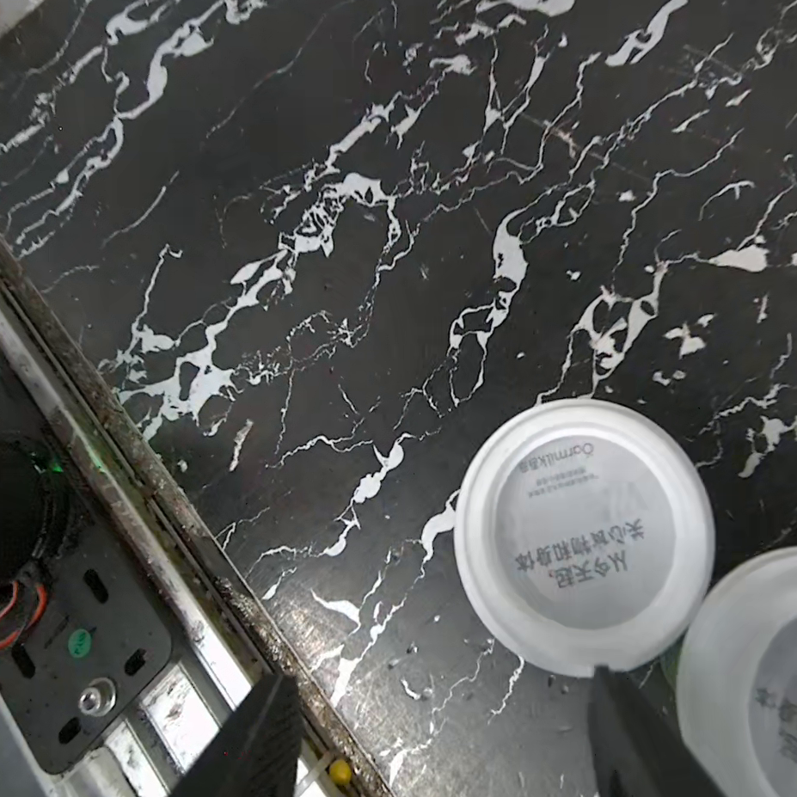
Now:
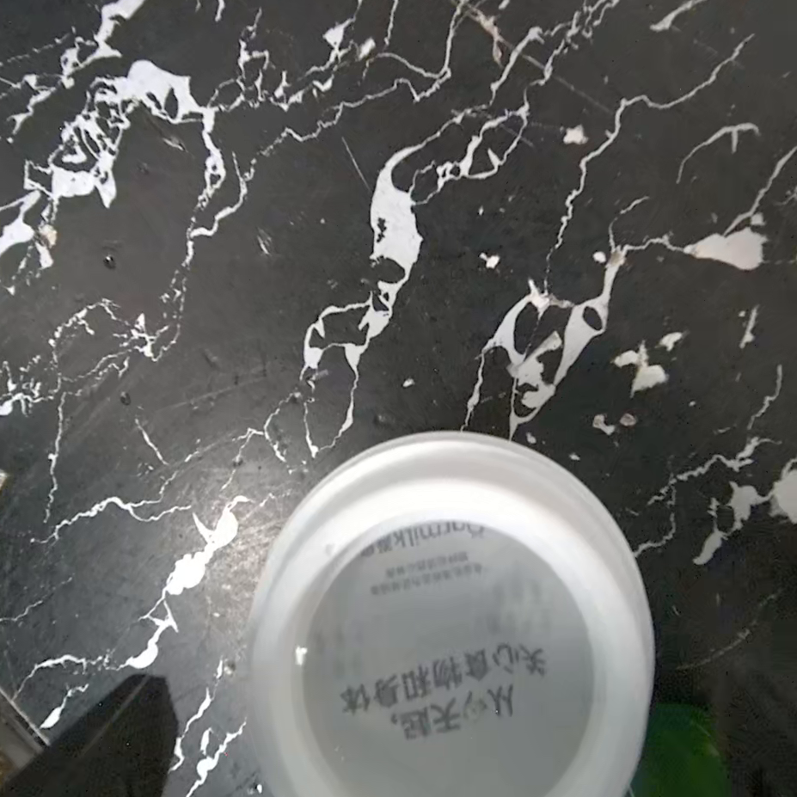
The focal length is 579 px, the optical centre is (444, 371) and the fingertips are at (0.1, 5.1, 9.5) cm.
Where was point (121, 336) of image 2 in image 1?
[331, 332]
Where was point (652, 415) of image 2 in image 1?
[697, 371]
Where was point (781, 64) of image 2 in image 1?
[764, 144]
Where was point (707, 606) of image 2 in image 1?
[753, 509]
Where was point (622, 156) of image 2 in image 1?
[659, 206]
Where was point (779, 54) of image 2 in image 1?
[762, 139]
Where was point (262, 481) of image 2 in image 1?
[421, 423]
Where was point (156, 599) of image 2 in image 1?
[346, 506]
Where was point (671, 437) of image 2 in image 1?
[712, 385]
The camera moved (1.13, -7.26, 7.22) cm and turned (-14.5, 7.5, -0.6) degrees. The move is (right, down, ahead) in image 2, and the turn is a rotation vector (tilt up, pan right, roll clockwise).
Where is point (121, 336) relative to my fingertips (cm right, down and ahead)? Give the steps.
In image 1: (331, 332)
Lens distortion: small
Corrected for the turn = (331, 332) rotated by (14.5, -7.5, 0.6) degrees = (242, 173)
Disparity in y = 173 - 336 = -163 px
Pixels from centre = 173 - 371 = -198 px
Depth = (focal length · move down - pixels from centre · move ahead) / disparity = (579 · (-7.26) - (-198) · 7.22) / (-163) = (-4203.54 - (-1429.56)) / (-163) = -2773.98 / (-163) = 17.0 cm
Right of the camera = (x - centre x) · depth / focal length = (121 - 444) · 17.0 / 579 = -9.5 cm
Down from the camera = (y - centre y) · depth / focal length = (336 - 371) · 17.0 / 579 = -1.0 cm
From the fingertips = (right, down, depth) - fingertips = (-9.5, -1.0, 17.0) - (0.1, 5.1, 9.5) = (-9.6, -6.1, 7.5) cm
Between the fingers? no
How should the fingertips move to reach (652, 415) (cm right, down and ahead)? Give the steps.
In image 1: (697, 371)
Lens distortion: small
Corrected for the turn = (697, 371) rotated by (14.5, -7.5, 0.6) degrees = (618, 227)
Disparity in y = 227 - 415 = -188 px
Pixels from centre = 227 - 371 = -144 px
Depth = (focal length · move down - pixels from centre · move ahead) / disparity = (579 · (-7.26) - (-144) · 7.22) / (-188) = (-4203.54 - (-1039.68)) / (-188) = -3163.86 / (-188) = 16.8 cm
Right of the camera = (x - centre x) · depth / focal length = (652 - 444) · 16.8 / 579 = 6.0 cm
Down from the camera = (y - centre y) · depth / focal length = (415 - 371) · 16.8 / 579 = 1.3 cm
From the fingertips = (right, down, depth) - fingertips = (6.0, 1.3, 16.8) - (0.1, 5.1, 9.5) = (5.9, -3.8, 7.3) cm
Between the fingers? no
